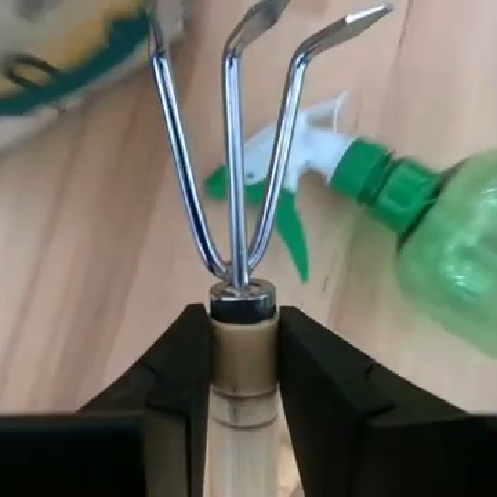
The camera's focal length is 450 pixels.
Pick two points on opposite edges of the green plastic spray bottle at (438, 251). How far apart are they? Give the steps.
Physical span ≈ 7.7 cm
Edge pixels: (416, 307), (478, 155)
Apparent span = √((478 − 416)² + (307 − 155)²) = 164 px
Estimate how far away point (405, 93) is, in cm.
25.8
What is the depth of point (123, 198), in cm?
24.1
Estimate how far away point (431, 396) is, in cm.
6.3
